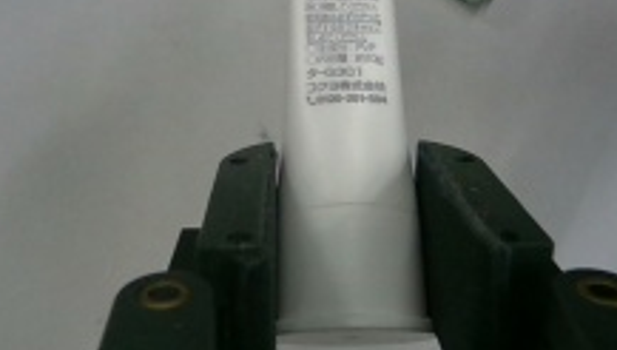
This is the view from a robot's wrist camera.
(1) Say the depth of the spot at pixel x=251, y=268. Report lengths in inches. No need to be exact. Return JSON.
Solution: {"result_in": 3}
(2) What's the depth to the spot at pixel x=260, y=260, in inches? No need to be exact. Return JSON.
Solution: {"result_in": 3}
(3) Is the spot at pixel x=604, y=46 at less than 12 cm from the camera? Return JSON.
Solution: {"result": false}
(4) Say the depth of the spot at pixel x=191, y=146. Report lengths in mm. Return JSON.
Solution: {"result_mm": 194}
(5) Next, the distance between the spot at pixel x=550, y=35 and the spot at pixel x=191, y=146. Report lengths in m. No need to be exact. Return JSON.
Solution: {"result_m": 0.16}
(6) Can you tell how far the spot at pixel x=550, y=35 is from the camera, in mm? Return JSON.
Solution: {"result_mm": 255}
